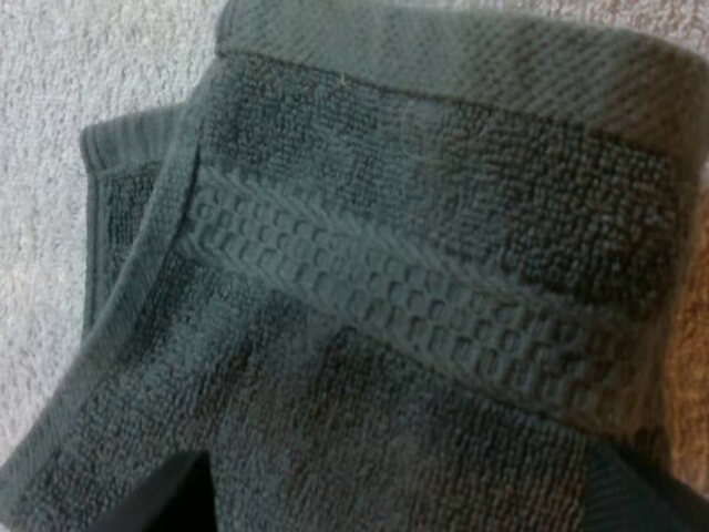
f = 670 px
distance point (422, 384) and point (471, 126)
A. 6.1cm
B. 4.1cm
A
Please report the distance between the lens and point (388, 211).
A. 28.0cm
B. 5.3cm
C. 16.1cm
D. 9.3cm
C
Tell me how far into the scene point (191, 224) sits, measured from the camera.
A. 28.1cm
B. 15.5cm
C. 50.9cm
B
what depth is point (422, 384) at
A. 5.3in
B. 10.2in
A
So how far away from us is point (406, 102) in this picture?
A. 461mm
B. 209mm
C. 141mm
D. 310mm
C
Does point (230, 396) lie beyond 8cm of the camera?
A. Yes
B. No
A
